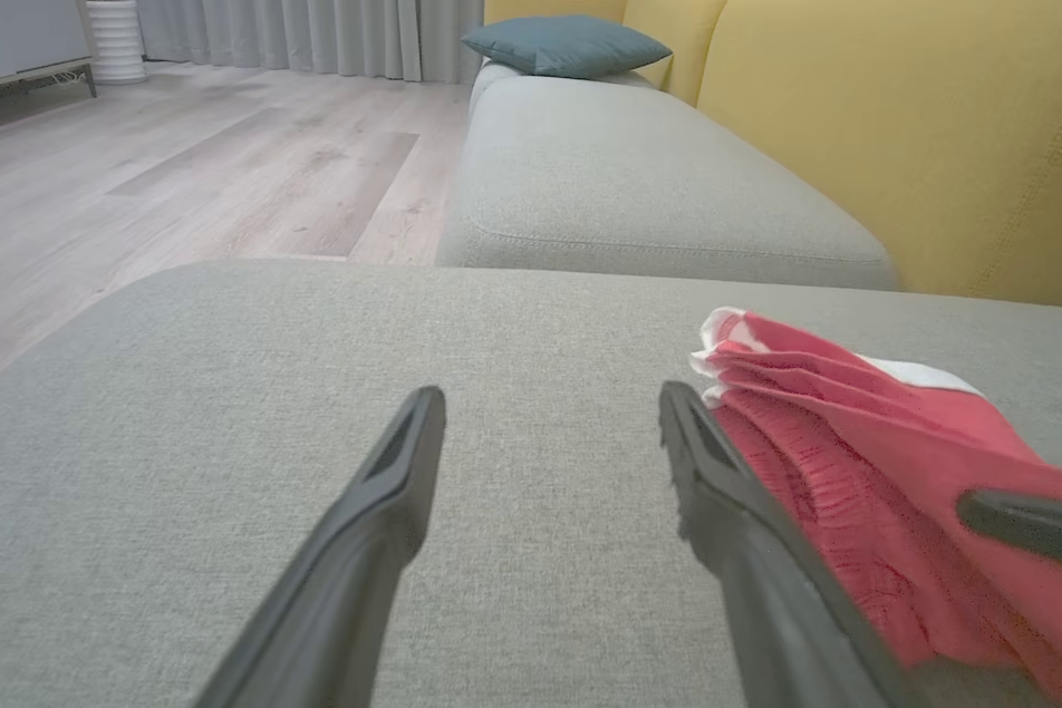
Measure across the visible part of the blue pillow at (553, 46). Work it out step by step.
True size ~ 60.7 cm
Edges: (469, 46), (666, 46)
Size in the image = 666 - 469 = 197 px
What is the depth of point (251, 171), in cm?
170.1
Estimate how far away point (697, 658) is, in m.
0.185
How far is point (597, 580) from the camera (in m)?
0.205
